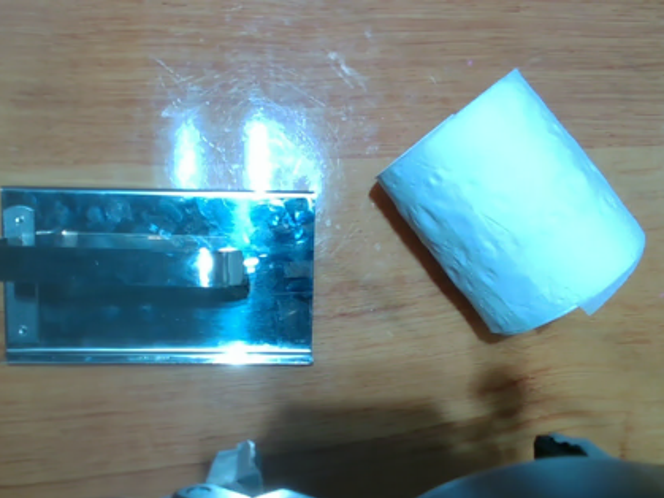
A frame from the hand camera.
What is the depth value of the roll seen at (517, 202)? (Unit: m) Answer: 0.339 m
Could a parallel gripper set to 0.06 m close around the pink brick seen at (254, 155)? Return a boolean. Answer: no pink brick visible
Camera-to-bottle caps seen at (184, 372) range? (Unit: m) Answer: bottle caps not found
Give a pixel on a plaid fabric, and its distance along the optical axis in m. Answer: plaid fabric not visible
